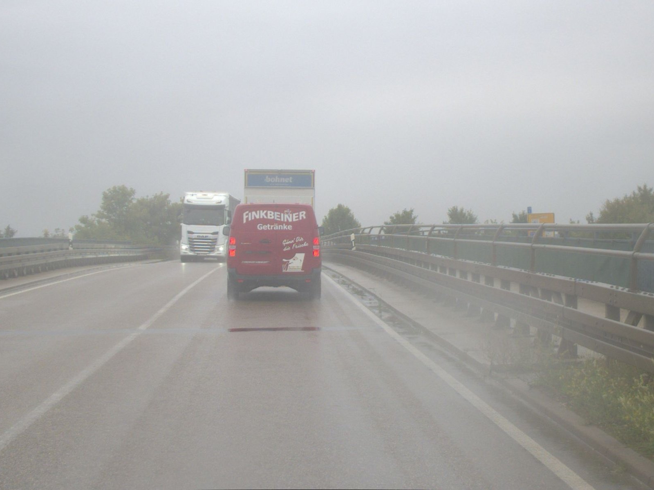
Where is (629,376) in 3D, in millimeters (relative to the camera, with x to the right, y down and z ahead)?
(2530, 1097, 11766)

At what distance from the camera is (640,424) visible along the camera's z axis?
9.11m

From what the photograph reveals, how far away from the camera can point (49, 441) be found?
31.4 ft

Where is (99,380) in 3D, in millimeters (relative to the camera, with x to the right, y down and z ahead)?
(-2164, 1276, 13274)

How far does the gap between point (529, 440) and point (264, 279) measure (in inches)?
664

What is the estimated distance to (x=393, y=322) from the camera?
21.1 m

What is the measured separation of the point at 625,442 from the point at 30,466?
3.82 metres

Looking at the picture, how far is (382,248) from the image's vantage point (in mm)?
42379

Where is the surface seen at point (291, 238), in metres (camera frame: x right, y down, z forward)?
(-0.67, -0.12, 26.33)

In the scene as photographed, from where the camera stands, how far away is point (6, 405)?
37.9 ft

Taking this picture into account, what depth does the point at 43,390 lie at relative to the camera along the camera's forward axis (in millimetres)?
12428

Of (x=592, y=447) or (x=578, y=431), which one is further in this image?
(x=578, y=431)

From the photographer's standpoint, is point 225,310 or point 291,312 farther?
point 291,312

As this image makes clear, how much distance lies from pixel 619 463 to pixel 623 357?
277 centimetres

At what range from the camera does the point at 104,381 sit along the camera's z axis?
13.3 meters

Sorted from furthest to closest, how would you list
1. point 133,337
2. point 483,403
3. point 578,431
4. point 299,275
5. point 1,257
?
point 1,257 > point 299,275 > point 133,337 > point 483,403 > point 578,431

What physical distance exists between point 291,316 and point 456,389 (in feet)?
45.0

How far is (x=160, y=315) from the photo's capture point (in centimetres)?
2252

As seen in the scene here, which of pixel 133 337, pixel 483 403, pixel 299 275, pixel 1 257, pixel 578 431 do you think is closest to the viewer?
pixel 578 431

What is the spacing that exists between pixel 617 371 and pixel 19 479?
5.75 m

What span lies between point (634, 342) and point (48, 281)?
1007 inches

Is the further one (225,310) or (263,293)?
(263,293)

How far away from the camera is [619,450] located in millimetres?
9071
